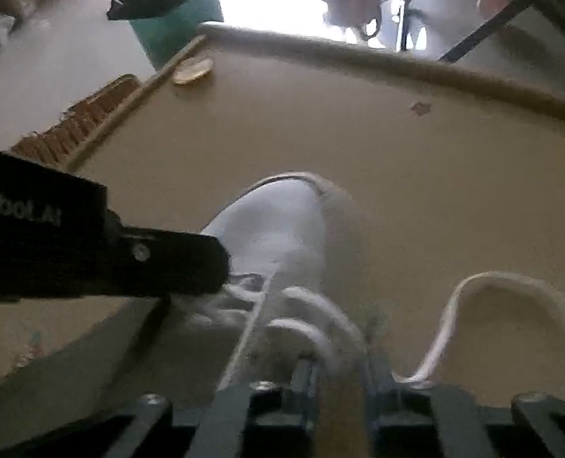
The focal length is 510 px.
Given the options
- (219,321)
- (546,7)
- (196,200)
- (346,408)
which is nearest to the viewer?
(219,321)

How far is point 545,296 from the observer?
0.209 meters

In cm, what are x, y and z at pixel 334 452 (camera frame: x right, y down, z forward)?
(1.9, 8.9, 18.9)

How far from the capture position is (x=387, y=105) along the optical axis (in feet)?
1.015

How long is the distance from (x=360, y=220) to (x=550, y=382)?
12.3 centimetres

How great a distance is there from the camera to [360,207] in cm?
26.3

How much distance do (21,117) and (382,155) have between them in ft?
4.373

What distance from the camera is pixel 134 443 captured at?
2.85 inches

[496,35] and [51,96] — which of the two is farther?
[51,96]

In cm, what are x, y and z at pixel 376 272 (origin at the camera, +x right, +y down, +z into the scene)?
(4.4, 2.0, 23.7)

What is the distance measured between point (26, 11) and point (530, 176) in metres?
2.136

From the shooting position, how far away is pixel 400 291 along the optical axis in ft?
0.748

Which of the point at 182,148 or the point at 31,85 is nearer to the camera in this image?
the point at 182,148

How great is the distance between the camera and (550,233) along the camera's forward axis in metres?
0.229

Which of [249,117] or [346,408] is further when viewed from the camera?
[249,117]

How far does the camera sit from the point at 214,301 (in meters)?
0.162

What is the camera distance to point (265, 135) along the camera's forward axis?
12.36 inches

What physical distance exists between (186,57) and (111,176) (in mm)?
127

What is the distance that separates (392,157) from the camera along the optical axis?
0.921 ft

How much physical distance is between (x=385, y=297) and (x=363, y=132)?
0.114m

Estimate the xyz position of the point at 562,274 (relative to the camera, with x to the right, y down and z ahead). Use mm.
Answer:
(131, 21, 214)

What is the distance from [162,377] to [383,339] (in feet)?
0.338

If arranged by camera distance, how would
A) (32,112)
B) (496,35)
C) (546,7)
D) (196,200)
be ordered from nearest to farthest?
(196,200)
(546,7)
(496,35)
(32,112)
